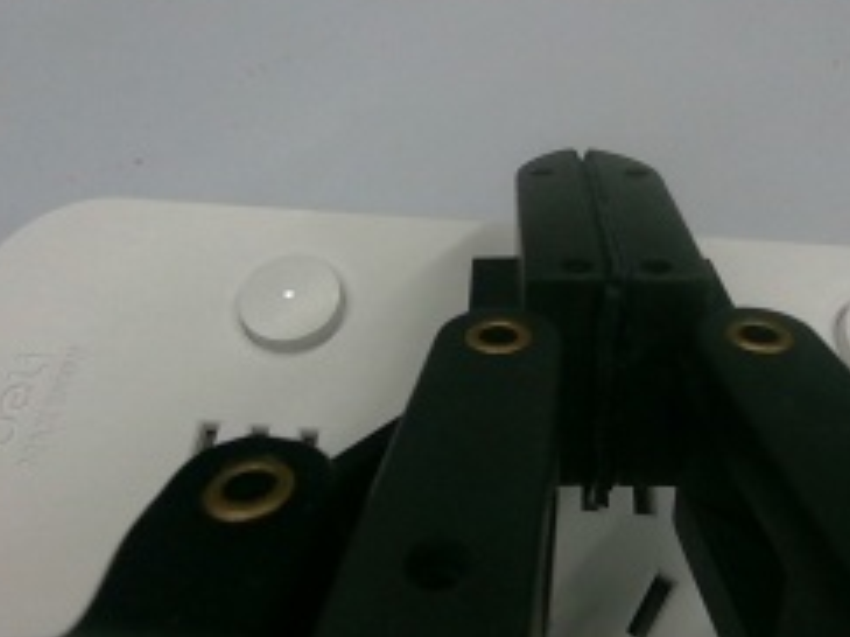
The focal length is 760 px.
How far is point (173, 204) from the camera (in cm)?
11.7
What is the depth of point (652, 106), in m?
0.180
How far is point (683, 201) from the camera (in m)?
0.164
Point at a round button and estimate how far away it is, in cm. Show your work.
Pixel: (288, 302)
Edge pixels: (239, 302), (344, 302)
Size in pixels = 344 - 239 = 105 px
Physical size: about 1.5 cm
Depth = focal length * physical size / size in pixels = 760 * 1.5 / 105 = 10.9 cm
